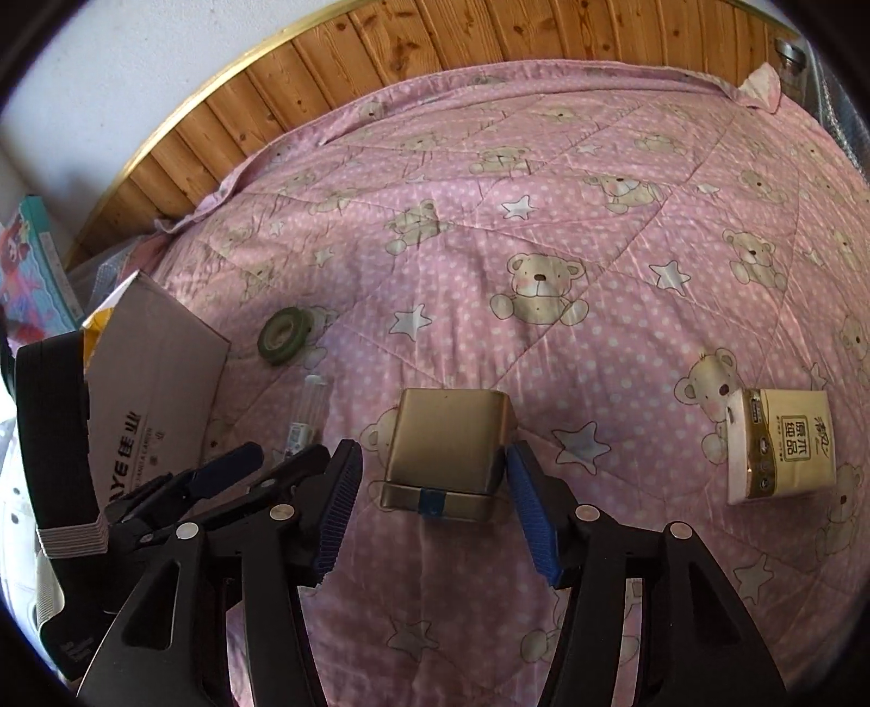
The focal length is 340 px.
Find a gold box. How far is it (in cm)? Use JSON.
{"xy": [448, 438], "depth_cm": 12.5}
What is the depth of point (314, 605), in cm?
14.5
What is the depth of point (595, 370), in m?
0.161
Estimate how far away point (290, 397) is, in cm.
22.1
